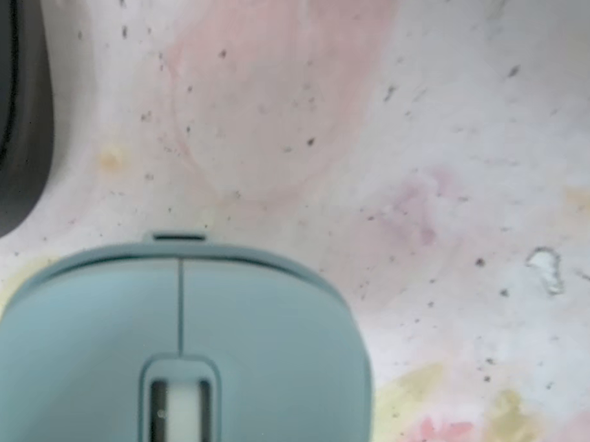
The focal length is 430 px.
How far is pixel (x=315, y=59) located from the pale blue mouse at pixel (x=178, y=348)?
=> 8 centimetres.
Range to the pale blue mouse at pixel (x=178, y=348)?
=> 6 centimetres.
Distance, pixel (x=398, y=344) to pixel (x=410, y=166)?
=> 6 centimetres.
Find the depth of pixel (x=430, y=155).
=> 14 centimetres.
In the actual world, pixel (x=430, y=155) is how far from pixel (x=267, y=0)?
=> 6 centimetres.
